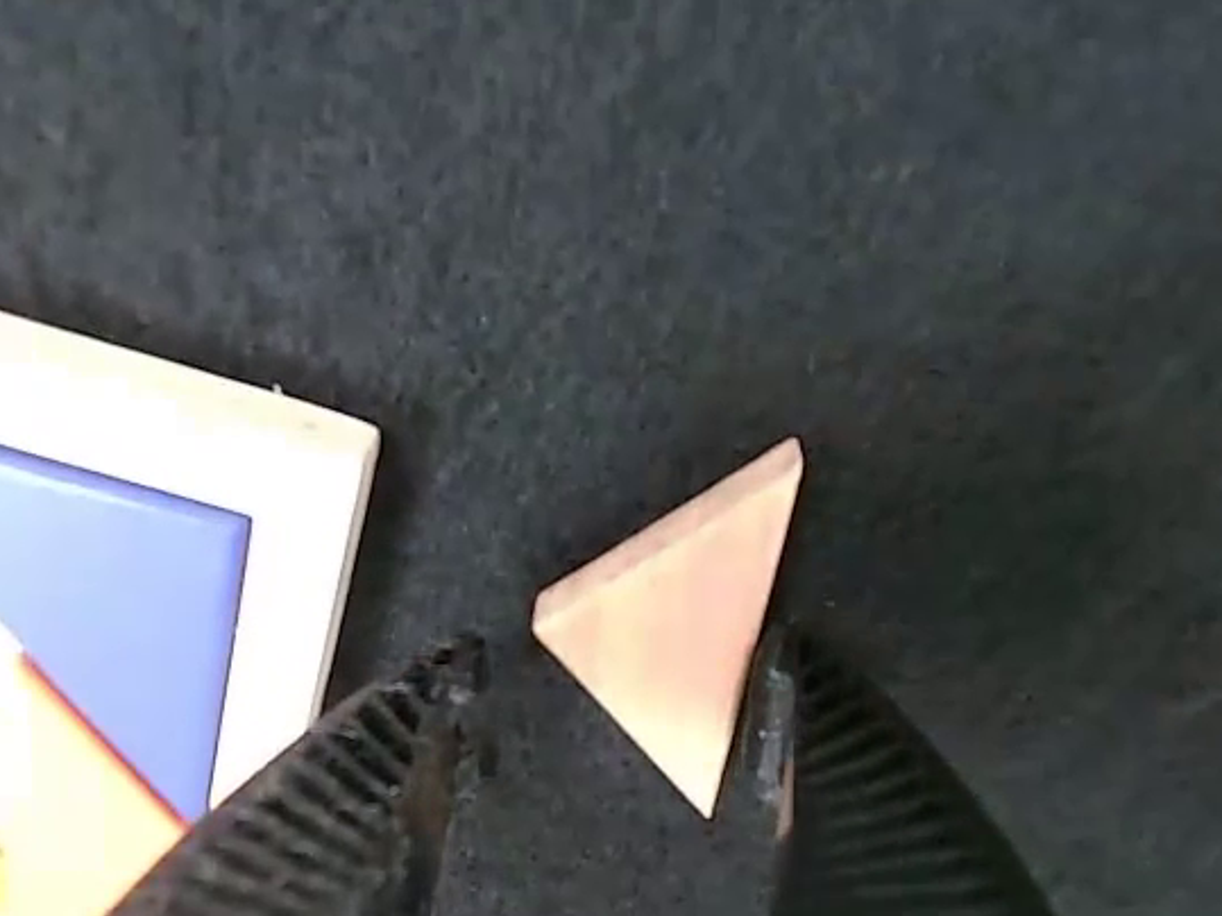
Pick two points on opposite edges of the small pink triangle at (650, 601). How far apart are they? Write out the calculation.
Actual size: about 2.3 cm
Endpoints: (565, 578), (758, 630)
Size in the image = sqrt((758 - 565)^2 + (630 - 578)^2) = 200 px
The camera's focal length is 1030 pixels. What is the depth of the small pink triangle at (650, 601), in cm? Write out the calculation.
Distance = focal length * actual size / size in the image = 1030 * 2.3 / 200 = 11.8 cm
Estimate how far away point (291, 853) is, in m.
0.093
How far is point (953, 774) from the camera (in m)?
0.101
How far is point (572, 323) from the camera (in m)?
0.106
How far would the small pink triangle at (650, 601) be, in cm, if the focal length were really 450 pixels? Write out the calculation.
Distance = focal length * actual size / size in the image = 450 * 2.3 / 200 = 5.2 cm
